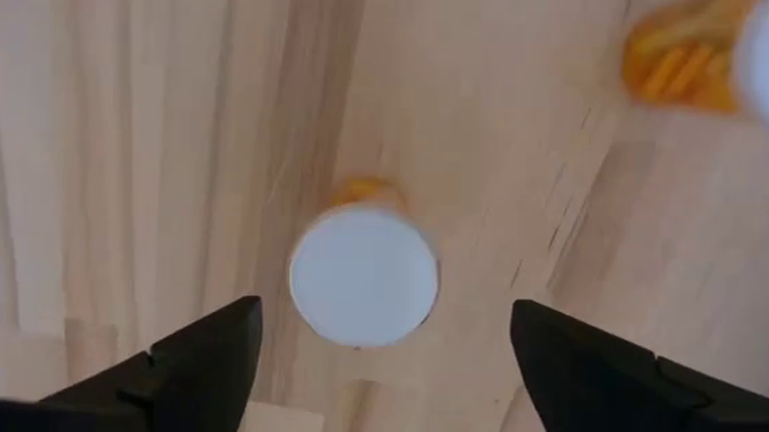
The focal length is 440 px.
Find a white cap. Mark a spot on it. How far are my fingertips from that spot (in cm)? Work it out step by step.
Where the fingertips would meet: pixel (396, 323), depth ≈ 11.0 cm
White cap: pixel (364, 274), depth ≈ 13.9 cm
Forward = object depth − fingertip depth = 13.9 − 11.0 = 2.9 cm
Right of the fingertips ≈ -0.8 cm
Down from the fingertips ≈ -1.0 cm
Straight-line distance = √(forward² + right² + down²) = √(2.9² + (-0.8)² + (-1.0)²) = 3.2 cm
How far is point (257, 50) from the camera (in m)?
0.176
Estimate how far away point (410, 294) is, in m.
0.142
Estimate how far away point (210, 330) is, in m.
0.085
